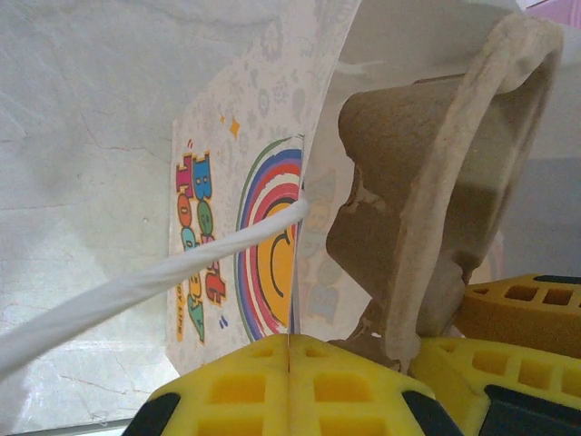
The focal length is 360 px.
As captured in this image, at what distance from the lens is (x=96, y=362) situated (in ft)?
0.963

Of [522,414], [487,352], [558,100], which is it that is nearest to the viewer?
[522,414]

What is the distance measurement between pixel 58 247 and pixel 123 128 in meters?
0.107

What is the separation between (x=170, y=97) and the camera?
0.310 m

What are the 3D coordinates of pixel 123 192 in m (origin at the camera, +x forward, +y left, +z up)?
(0.296, 0.135, 0.023)

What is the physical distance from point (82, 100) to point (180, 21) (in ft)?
0.361

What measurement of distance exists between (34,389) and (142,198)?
168 millimetres

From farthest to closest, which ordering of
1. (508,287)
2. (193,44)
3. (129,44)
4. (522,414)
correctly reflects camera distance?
1. (193,44)
2. (129,44)
3. (508,287)
4. (522,414)

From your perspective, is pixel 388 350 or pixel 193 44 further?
pixel 193 44

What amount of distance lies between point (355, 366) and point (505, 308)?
3.82 inches

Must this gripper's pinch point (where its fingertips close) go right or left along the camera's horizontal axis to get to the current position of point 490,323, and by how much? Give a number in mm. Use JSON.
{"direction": "right", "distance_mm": 82}

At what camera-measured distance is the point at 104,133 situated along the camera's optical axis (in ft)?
0.935

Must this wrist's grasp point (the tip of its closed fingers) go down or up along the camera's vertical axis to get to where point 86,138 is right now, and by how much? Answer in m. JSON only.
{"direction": "up", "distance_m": 0.099}

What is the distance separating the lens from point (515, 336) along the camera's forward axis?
0.138 m

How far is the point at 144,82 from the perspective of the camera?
298 millimetres

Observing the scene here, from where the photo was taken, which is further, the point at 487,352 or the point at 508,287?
the point at 508,287

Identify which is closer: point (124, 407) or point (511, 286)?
point (511, 286)

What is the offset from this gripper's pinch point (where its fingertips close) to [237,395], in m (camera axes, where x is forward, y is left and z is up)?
(-0.021, 0.011, -0.001)

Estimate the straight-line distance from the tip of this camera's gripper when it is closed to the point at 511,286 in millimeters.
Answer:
107

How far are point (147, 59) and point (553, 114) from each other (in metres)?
0.450

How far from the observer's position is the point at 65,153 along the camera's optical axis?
272mm

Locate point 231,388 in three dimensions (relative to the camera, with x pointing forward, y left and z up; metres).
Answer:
(0.071, 0.011, -0.034)

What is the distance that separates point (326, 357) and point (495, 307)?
98 millimetres

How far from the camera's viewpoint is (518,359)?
0.114 m

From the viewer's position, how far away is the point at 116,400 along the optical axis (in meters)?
0.304

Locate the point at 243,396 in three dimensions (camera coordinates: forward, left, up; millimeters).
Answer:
(72, 8, -36)

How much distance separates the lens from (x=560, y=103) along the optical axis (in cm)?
41.2
